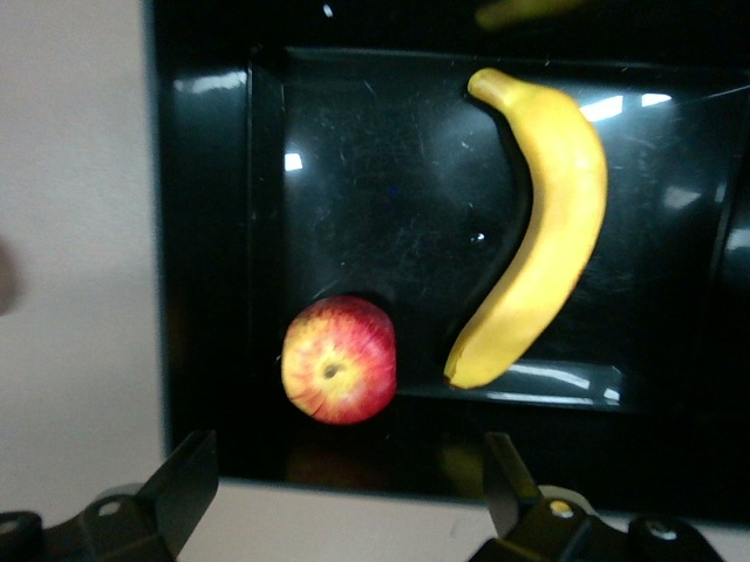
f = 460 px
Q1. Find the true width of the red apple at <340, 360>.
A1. 6.3 centimeters.

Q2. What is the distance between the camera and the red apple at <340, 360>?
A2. 24.5 centimeters.

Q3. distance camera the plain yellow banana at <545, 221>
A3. 25.1 centimeters.

